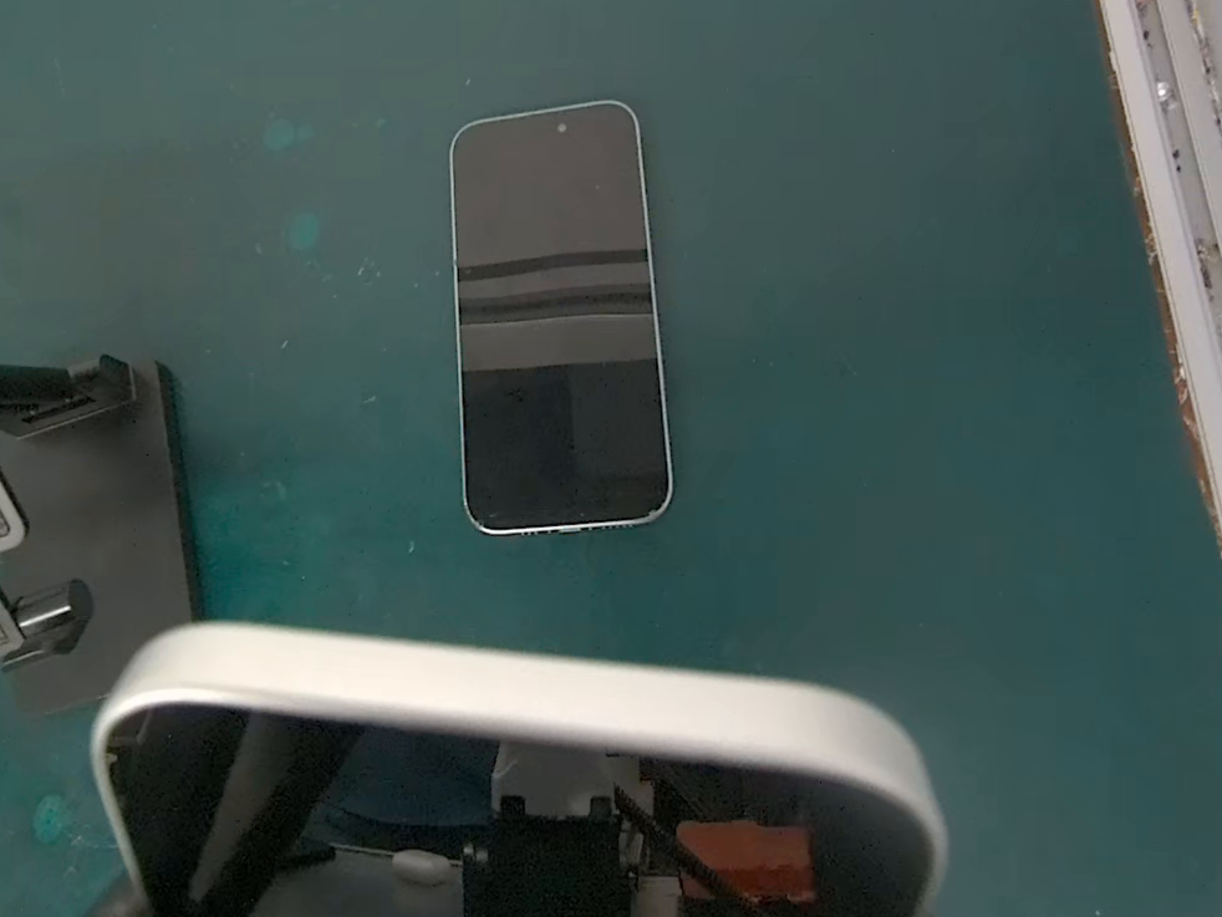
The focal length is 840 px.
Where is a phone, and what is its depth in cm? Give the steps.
Position in the image: (563, 381)
Opposite edges: (535, 110), (571, 529)
Apparent span = √((571 - 535)² + (529 - 110)²) = 421 px
True span ≈ 14.7 cm
Distance = focal length · true span / apparent span = 840 · 14.7 / 421 = 29.3 cm
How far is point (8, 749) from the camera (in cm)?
30.1
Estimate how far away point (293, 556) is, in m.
0.300
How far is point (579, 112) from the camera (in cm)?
31.3
